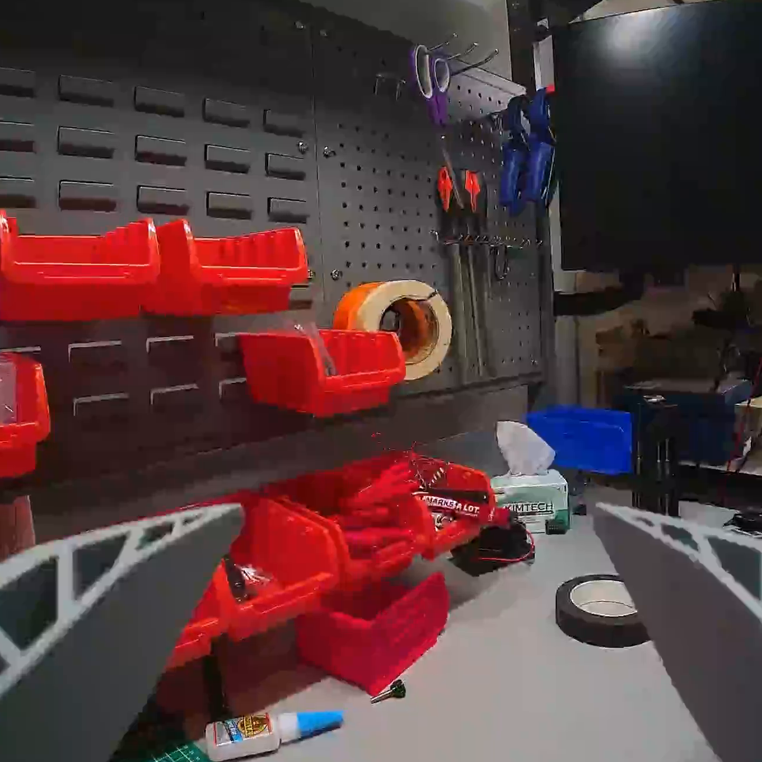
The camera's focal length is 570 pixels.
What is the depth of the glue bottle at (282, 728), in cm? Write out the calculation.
True size ≈ 11.0 cm
Edge pixels: (205, 744), (343, 716)
Apparent size = √((343 - 205)² + (744 - 716)²) = 141 px
Distance = focal length × true size / apparent size = 570 × 11.0 / 141 = 44.5 cm
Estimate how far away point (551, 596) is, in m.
0.648
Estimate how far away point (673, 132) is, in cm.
72.3
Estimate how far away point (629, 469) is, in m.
0.820
